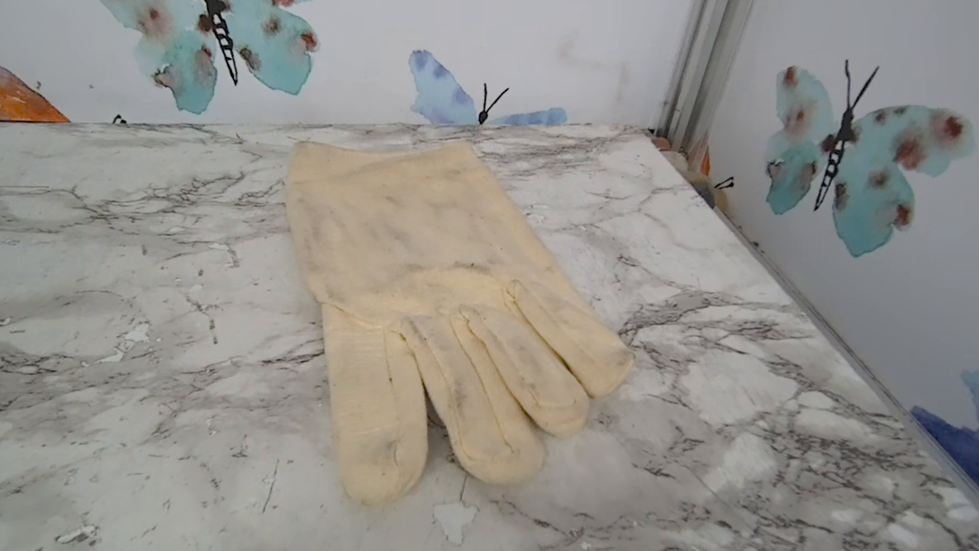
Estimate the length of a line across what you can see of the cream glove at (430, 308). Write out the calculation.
Real size: about 12.0 cm
Edges: (324, 329), (567, 281)
Size in pixels = sqrt((567 - 324)^2 + (329 - 281)^2) = 248 px
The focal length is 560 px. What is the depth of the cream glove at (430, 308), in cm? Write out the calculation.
Depth = focal length * real size / size in pixels = 560 * 12.0 / 248 = 27.1 cm
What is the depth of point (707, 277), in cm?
31.9
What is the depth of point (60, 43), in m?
0.39
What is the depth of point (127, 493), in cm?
19.7
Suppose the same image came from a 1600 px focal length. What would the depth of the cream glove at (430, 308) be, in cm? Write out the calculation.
Depth = focal length * real size / size in pixels = 1600 * 12.0 / 248 = 77.4 cm
